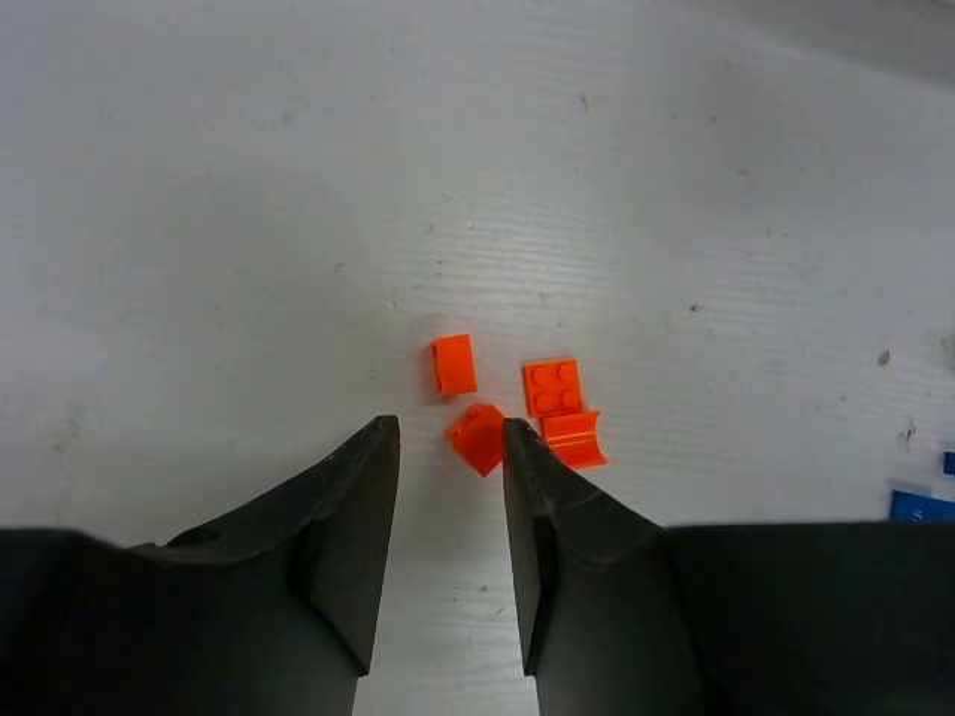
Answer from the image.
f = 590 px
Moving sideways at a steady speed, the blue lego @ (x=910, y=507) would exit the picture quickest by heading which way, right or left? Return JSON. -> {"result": "right"}
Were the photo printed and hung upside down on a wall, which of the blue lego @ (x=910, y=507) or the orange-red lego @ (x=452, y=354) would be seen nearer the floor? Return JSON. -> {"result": "the orange-red lego"}
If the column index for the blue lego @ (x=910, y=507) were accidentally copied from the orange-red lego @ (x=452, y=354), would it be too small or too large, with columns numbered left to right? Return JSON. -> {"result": "too small"}
